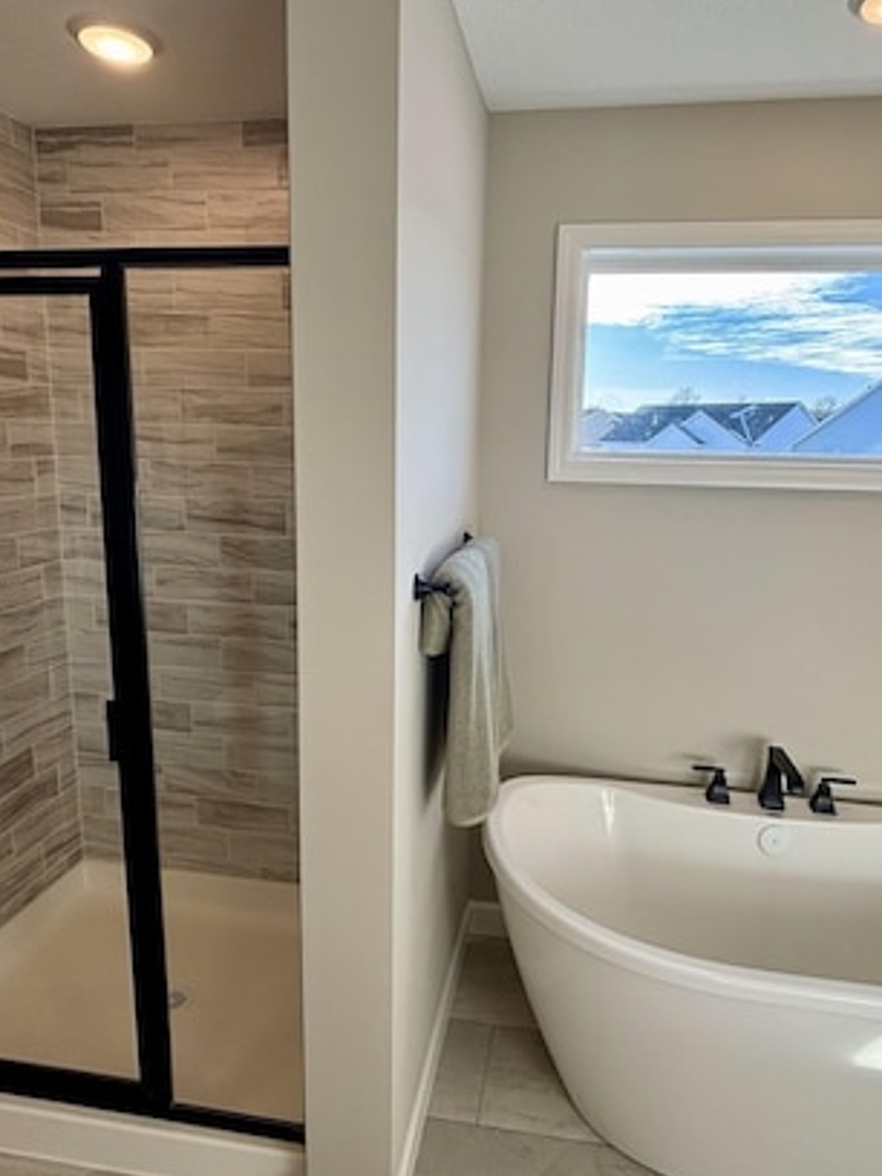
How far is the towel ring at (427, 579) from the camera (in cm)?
145.1
